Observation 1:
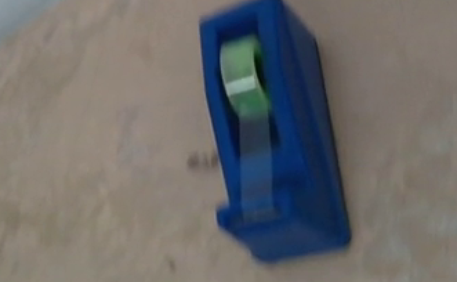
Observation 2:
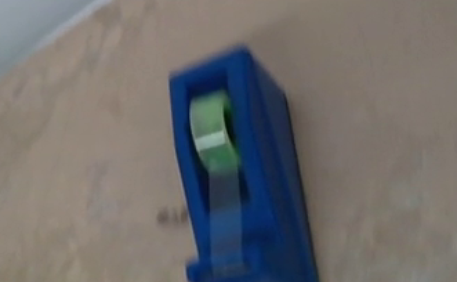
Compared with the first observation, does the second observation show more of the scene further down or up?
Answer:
up
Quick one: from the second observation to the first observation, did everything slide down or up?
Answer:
up
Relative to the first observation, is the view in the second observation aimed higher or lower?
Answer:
higher
